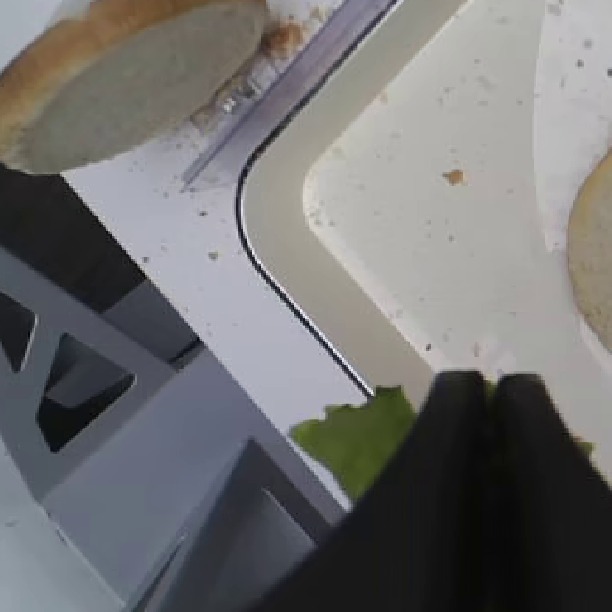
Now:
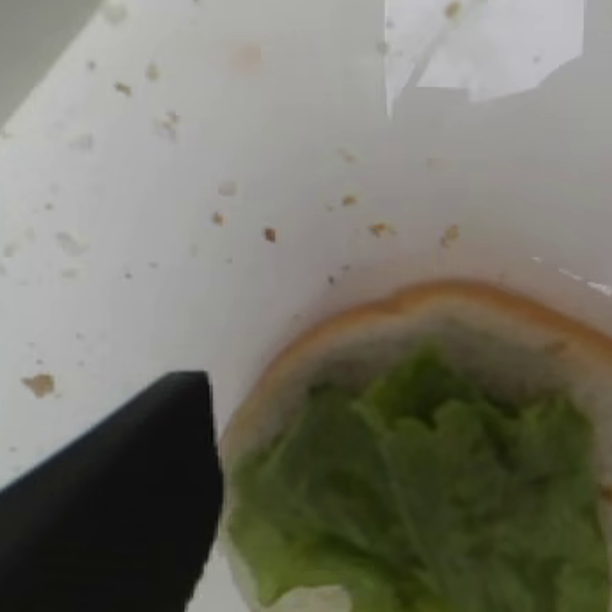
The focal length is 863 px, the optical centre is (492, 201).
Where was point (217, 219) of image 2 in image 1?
[579, 63]
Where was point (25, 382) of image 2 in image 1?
[444, 175]
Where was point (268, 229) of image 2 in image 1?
[611, 68]
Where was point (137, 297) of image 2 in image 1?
[523, 116]
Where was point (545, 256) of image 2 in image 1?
out of view
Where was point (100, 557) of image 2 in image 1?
on the gripper
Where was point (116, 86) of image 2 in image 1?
out of view
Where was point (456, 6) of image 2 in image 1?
out of view
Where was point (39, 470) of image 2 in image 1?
on the gripper
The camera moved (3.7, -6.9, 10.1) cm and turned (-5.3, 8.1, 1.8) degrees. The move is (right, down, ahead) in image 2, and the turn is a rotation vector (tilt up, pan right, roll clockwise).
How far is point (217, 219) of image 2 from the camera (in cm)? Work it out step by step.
Match in image 1: (579, 63)
Lens distortion: small
With the camera's turn undone = (579, 63) rotated by (5.3, -8.1, -1.8) degrees = (451, -21)
Shift in y = -21 - 219 = -240 px
Pixels from centre = -21 - 201 = -222 px
Depth = (focal length * move down - pixels from centre * move ahead) / shift = (863 * (-6.9) - (-222) * 10.1) / (-240) = (-5954.7 - (-2242.2)) / (-240) = -3712.5 / (-240) = 15.5 cm
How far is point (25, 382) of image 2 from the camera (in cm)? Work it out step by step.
Match in image 1: (444, 175)
Lens distortion: small
With the camera's turn undone = (444, 175) rotated by (5.3, -8.1, -1.8) degrees = (317, 97)
Shift in x = 317 - 25 = 292 px
Pixels from centre = 317 - 492 = -175 px
Depth = (focal length * move right - pixels from centre * move ahead) / shift = (863 * 3.7 - (-175) * 10.1) / 292 = (3193.1 - (-1767.5)) / 292 = 4960.6 / 292 = 17.0 cm
